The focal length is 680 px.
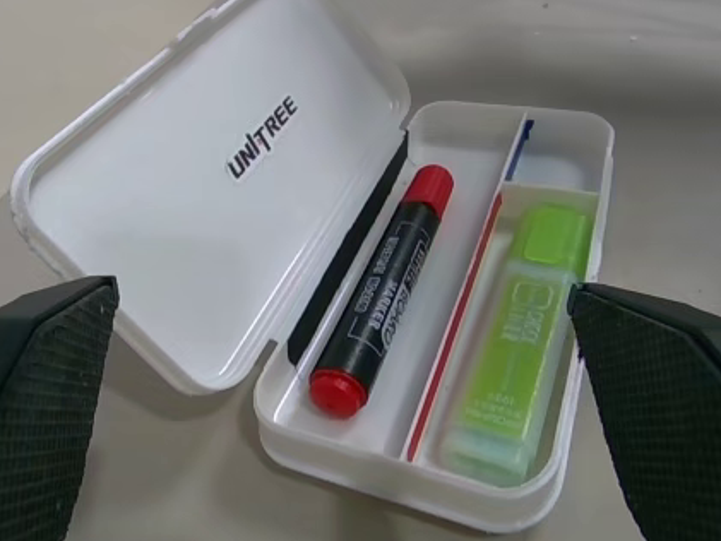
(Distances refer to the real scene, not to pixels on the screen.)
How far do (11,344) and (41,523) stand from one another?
0.067ft

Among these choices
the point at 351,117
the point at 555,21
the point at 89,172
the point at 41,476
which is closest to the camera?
the point at 41,476

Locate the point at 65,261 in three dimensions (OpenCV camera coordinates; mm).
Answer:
(-75, -2, 165)

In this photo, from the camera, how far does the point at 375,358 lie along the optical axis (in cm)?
21.0

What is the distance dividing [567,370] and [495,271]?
1.98 inches

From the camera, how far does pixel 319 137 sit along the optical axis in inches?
10.05

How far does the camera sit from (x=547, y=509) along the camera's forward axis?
17.8 centimetres

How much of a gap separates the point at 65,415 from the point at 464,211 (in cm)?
21.9

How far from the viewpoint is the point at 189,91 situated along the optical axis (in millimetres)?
212

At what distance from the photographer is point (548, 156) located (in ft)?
0.985

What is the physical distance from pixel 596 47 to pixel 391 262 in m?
0.215

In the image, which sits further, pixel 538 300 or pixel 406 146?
pixel 406 146

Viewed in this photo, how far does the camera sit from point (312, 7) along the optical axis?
271mm

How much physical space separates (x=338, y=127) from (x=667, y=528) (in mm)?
208

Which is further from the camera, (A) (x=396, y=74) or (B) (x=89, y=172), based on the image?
(A) (x=396, y=74)

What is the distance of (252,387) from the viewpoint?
8.83 inches

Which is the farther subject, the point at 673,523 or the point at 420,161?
the point at 420,161

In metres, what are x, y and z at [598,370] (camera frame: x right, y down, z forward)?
(0.034, 0.014, 0.100)

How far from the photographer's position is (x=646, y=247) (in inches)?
9.80

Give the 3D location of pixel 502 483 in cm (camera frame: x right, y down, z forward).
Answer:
(3.7, 5.6, 18.3)

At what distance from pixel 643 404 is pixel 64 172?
14.9cm

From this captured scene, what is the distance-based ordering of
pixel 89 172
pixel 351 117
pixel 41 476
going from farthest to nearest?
pixel 351 117 → pixel 89 172 → pixel 41 476

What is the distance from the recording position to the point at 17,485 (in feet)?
0.216
